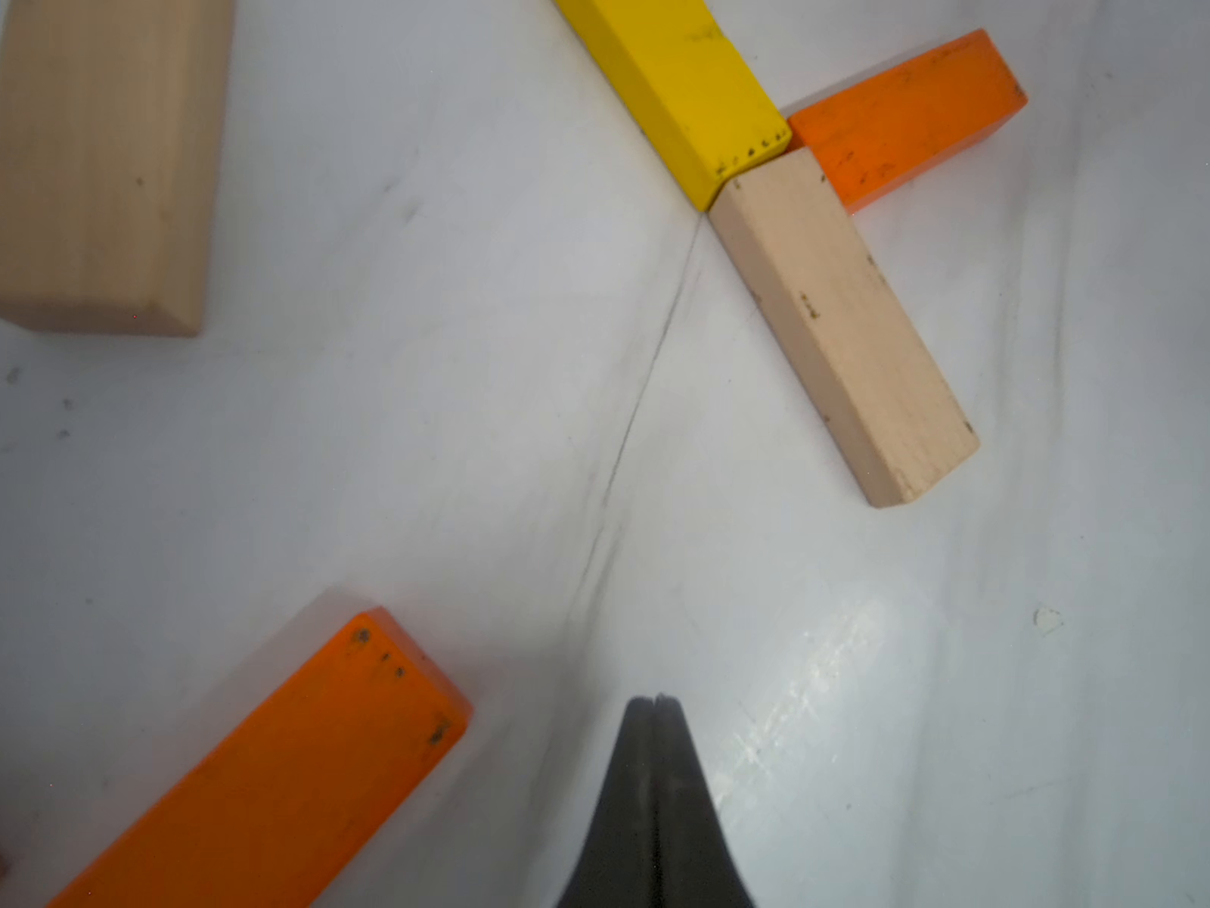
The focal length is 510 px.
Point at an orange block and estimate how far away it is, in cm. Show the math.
Location: (895, 124)
Edges: (881, 73), (933, 165)
Size in pixels = sqrt((933 - 881)^2 + (165 - 73)^2) = 106 px
Real size ≈ 3.0 cm
Distance from the camera = focal length * real size / size in pixels = 510 * 3.0 / 106 = 14.4 cm
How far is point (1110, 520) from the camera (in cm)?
15.9
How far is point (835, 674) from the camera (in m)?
0.126
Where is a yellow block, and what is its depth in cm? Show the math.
Location: (683, 80)
Edges: (627, 107), (726, 39)
Size in pixels = sqrt((726 - 627)^2 + (107 - 39)^2) = 120 px
Real size ≈ 3.1 cm
Distance from the camera = focal length * real size / size in pixels = 510 * 3.1 / 120 = 13.2 cm
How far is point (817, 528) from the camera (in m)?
0.133
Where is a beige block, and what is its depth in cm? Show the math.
Location: (844, 329)
Edges: (753, 169), (932, 485)
Size in pixels = sqrt((932 - 753)^2 + (485 - 169)^2) = 363 px
Real size ≈ 8.7 cm
Distance from the camera = focal length * real size / size in pixels = 510 * 8.7 / 363 = 12.2 cm
